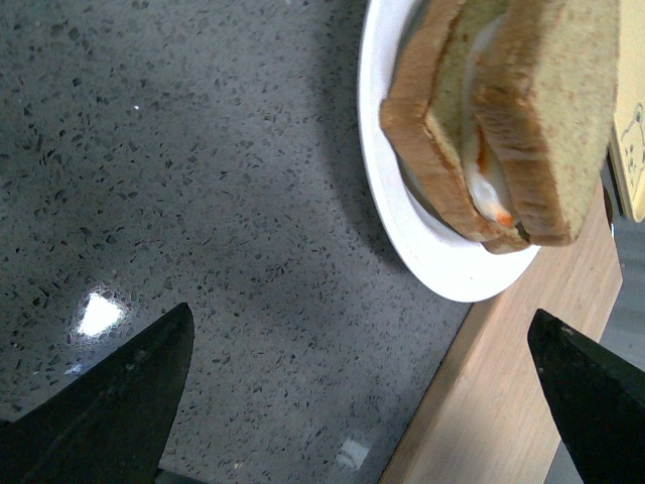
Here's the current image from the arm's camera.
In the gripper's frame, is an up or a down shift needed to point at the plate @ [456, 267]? down
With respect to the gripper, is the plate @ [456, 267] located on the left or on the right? right
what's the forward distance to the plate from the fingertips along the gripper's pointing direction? 3.7 inches
